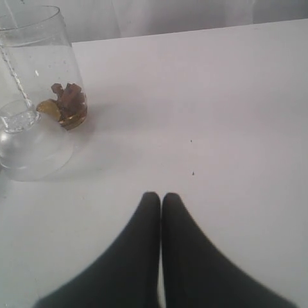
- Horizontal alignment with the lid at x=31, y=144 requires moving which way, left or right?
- left
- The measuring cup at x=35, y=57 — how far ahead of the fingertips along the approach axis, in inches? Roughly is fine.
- 12 inches
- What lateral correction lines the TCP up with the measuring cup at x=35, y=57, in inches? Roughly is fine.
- 6 inches to the left
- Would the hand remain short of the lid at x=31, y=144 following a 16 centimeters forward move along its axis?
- yes
